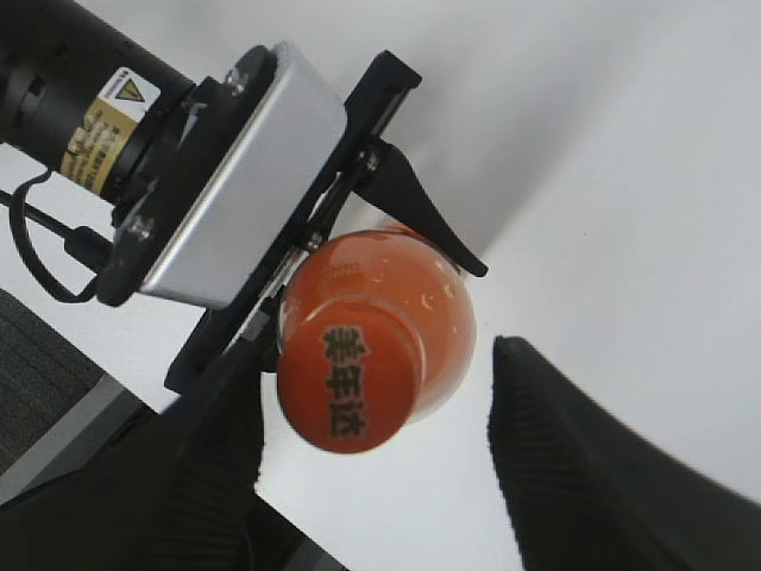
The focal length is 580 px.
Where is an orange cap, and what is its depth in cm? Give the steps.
Location: (350, 369)
Edge pixels: (296, 430), (401, 325)
Size in pixels = √((401 − 296)² + (430 − 325)²) = 148 px
True size ≈ 3.0 cm
Depth = focal length × true size ÷ size in pixels = 580 × 3.0 ÷ 148 = 11.8 cm
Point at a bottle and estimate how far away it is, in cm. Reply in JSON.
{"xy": [376, 324], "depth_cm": 11.7}
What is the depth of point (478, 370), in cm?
34.8
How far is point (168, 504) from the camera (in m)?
0.07
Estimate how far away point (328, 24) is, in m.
0.35
